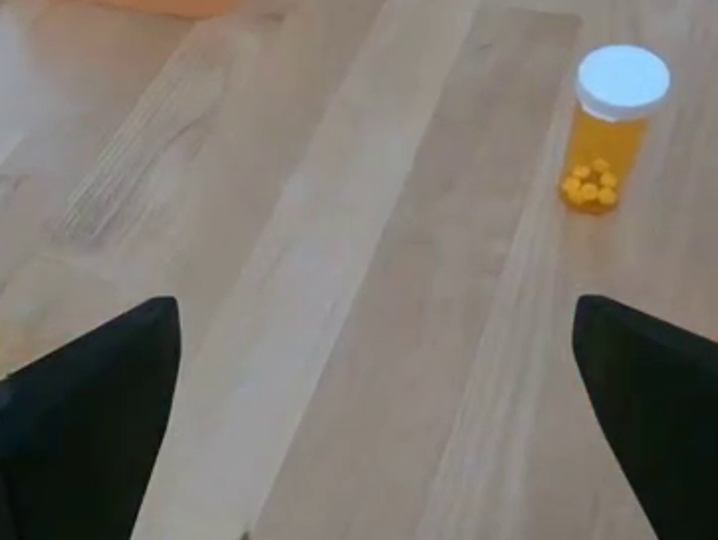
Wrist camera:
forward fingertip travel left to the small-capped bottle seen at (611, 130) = 102mm
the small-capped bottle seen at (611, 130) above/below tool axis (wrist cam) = 13mm up
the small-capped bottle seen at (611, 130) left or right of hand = right
